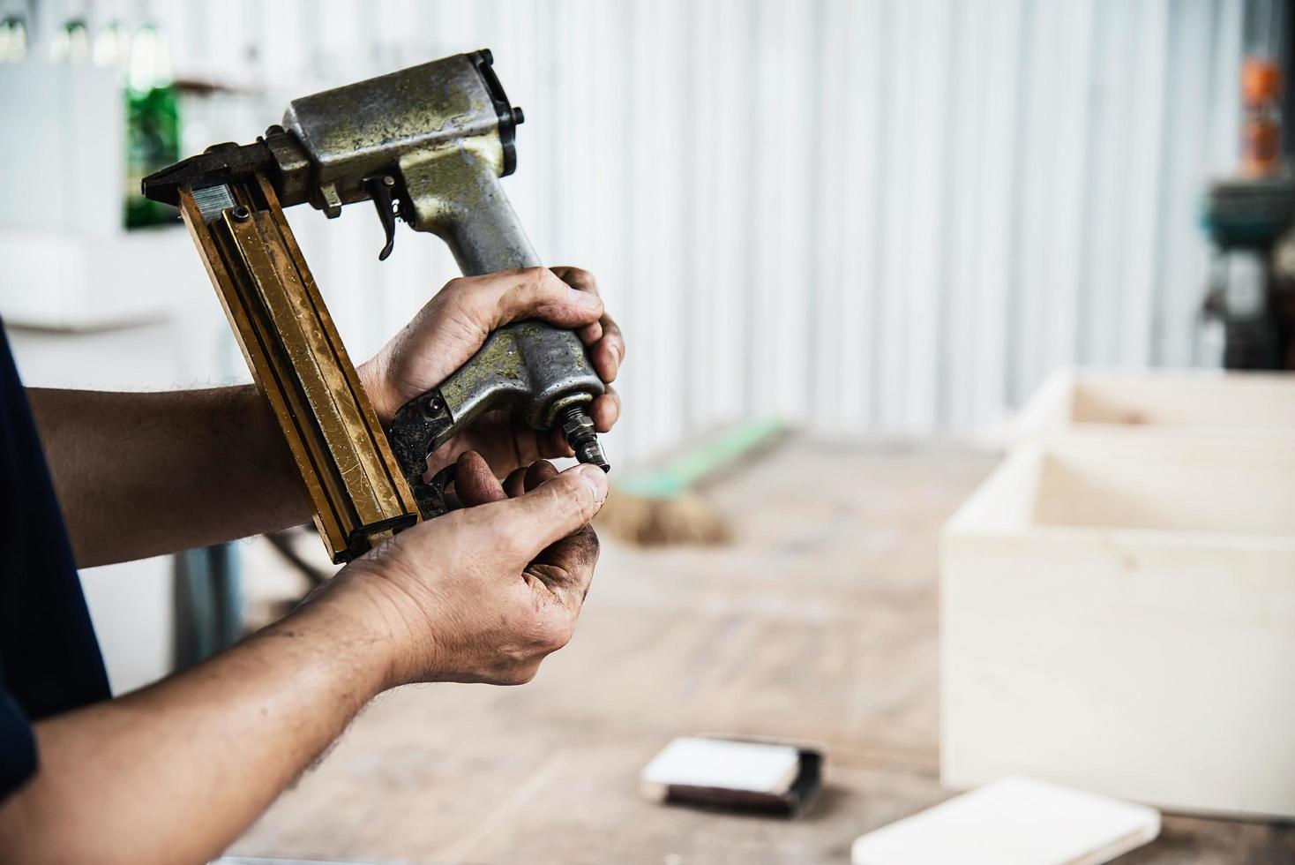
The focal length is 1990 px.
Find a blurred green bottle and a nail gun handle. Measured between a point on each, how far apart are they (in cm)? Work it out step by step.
Blurred green bottle: pixel (149, 126), depth ≈ 236.4 cm
Nail gun handle: pixel (512, 349), depth ≈ 102.8 cm
Gap across the image ≈ 61.2 cm
Depth gap = 236.4 − 102.8 = 133.6 cm
Distance = √(gap across the image² + depth gap²) = √(61.2² + 133.6²) = 147.0 cm
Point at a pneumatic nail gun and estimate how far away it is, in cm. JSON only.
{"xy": [292, 327], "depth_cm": 93.8}
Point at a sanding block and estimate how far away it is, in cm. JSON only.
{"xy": [735, 776], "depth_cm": 127.1}
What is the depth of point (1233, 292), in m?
2.696
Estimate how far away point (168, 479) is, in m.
1.081
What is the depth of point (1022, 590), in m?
1.296
